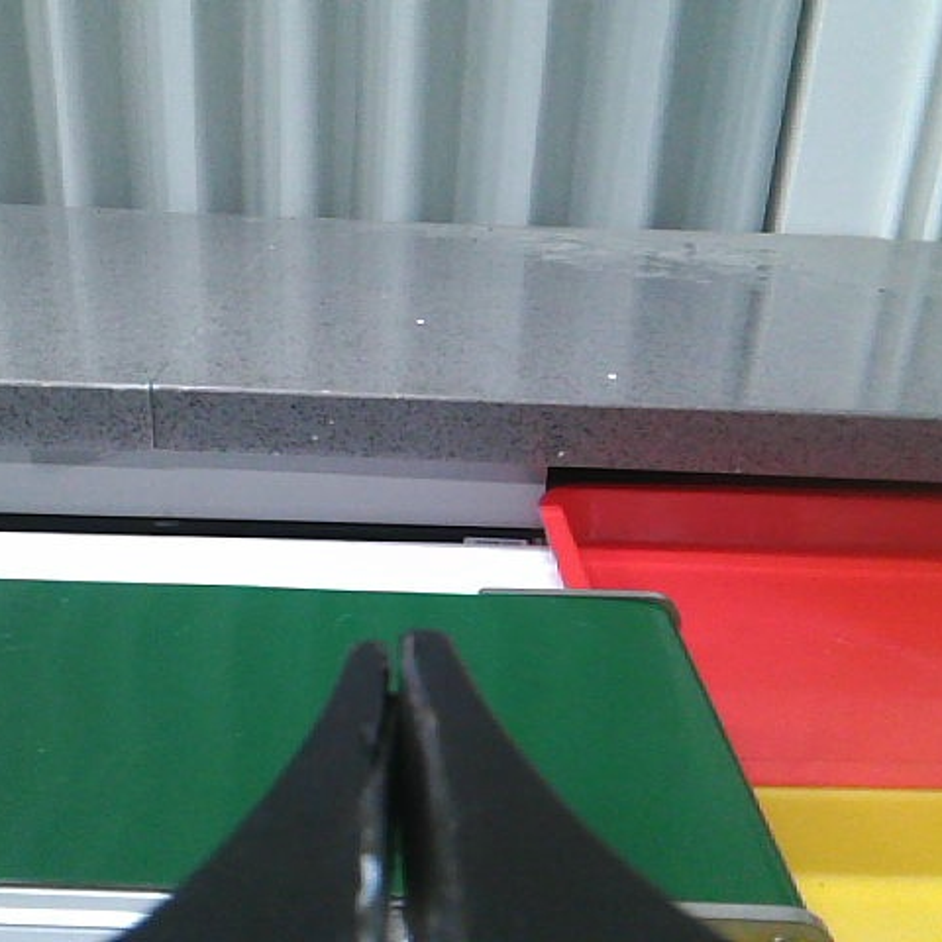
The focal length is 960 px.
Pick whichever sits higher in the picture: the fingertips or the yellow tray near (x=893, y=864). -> the fingertips
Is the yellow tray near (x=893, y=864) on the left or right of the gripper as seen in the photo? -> right
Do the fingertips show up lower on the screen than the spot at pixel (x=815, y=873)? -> no
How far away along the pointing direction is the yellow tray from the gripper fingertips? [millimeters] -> around 172 mm
